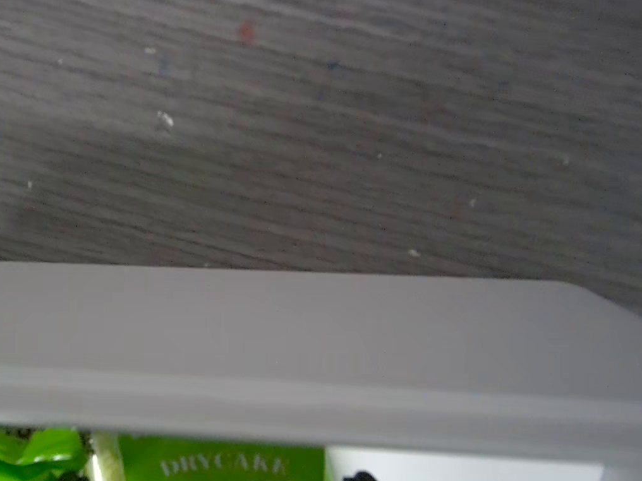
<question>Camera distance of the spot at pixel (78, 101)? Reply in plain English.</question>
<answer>Looking through the camera, the spot at pixel (78, 101) is about 96 mm away.</answer>
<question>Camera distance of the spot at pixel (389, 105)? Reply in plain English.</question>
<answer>Looking through the camera, the spot at pixel (389, 105) is about 105 mm away.</answer>
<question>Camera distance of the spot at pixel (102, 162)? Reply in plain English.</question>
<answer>Looking through the camera, the spot at pixel (102, 162) is about 100 mm away.</answer>
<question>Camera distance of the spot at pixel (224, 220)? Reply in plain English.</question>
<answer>Looking through the camera, the spot at pixel (224, 220) is about 107 mm away.</answer>
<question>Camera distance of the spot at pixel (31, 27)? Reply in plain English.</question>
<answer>Looking through the camera, the spot at pixel (31, 27) is about 91 mm away.</answer>
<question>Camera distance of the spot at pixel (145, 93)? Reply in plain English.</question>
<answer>Looking through the camera, the spot at pixel (145, 93) is about 97 mm away.</answer>
